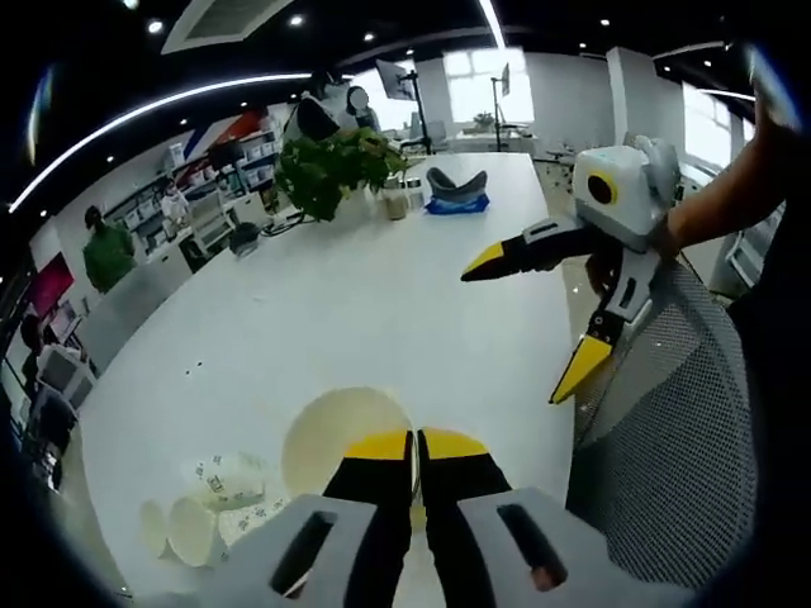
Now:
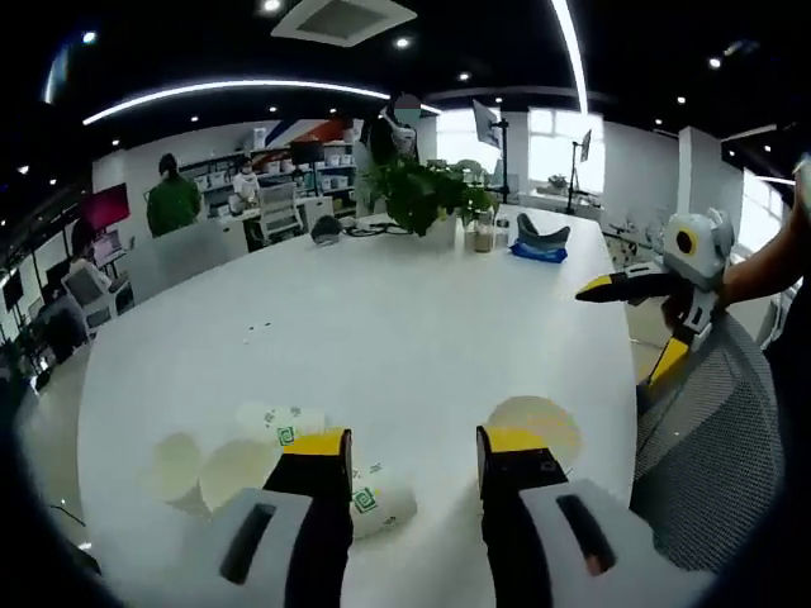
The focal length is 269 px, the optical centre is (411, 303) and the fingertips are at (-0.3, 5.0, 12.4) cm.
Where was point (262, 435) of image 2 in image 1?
[201, 486]
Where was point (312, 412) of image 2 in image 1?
[230, 456]
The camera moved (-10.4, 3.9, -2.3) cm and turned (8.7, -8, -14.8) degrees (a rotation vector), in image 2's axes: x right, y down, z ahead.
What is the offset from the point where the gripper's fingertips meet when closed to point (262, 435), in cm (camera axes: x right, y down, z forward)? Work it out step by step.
In image 1: (201, 486)
Lens distortion: too large to triangulate
Depth by eye ≈ 18.9 cm
Right of the camera ≈ -13.1 cm
Down from the camera ≈ 11.6 cm
From the fingertips = (right, down, depth) - fingertips = (-13.1, 11.6, 18.9) - (-0.3, 5.0, 12.4) = (-12.8, 6.6, 6.5) cm
Between the fingers? no
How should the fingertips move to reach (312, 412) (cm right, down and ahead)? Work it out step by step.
In image 1: (230, 456)
Lens distortion: too large to triangulate
Depth by eye ≈ 22.3 cm
Right of the camera ≈ -9.2 cm
Down from the camera ≈ 10.1 cm
From the fingertips = (right, down, depth) - fingertips = (-9.2, 10.1, 22.3) - (-0.3, 5.0, 12.4) = (-8.9, 5.1, 9.9) cm
Between the fingers? no
